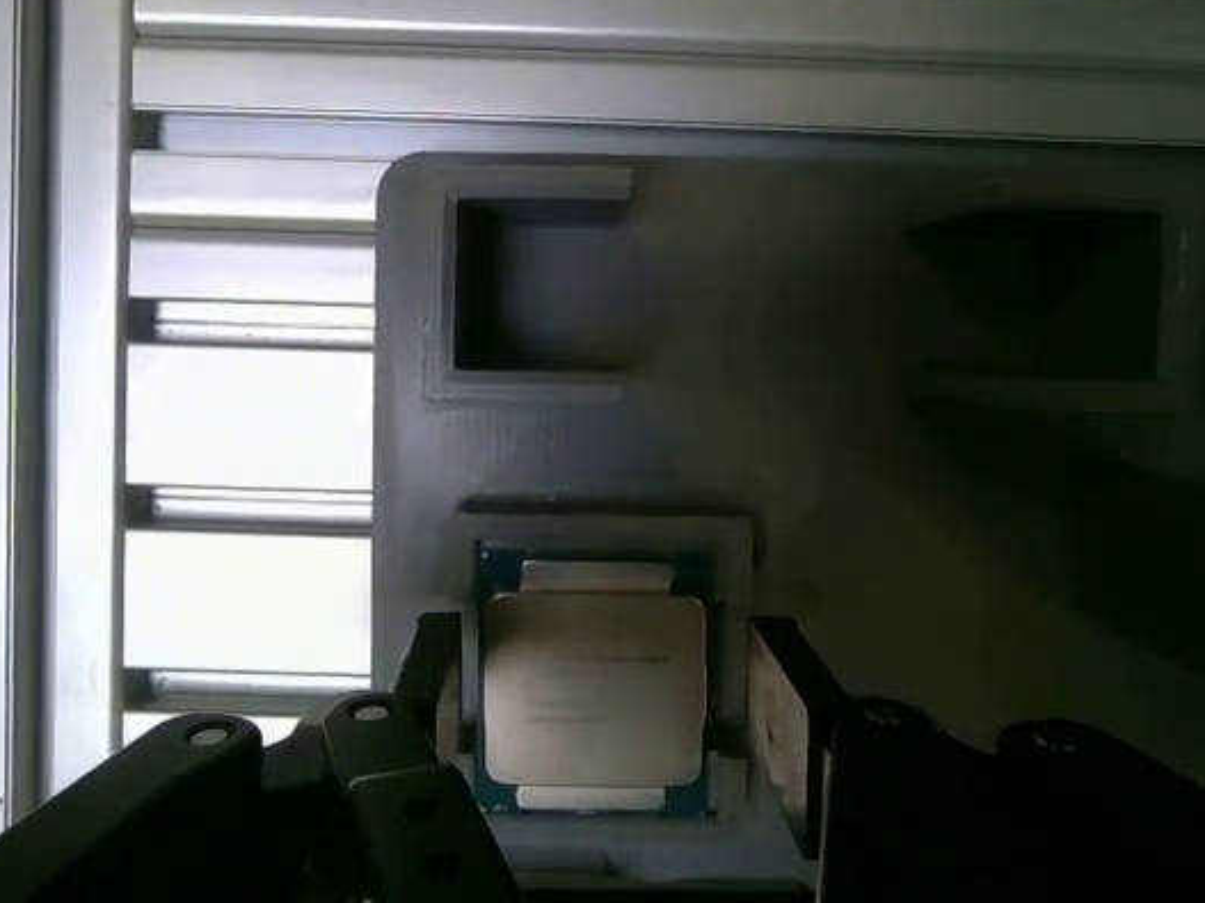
Before I do anything, I need to know how wide the small square silver-topped cpu near <593, 675> is. It measures about 42 millimeters.
At what distance from the camera does the small square silver-topped cpu near <593, 675> appear? It's roughly 172 millimeters from the lens.
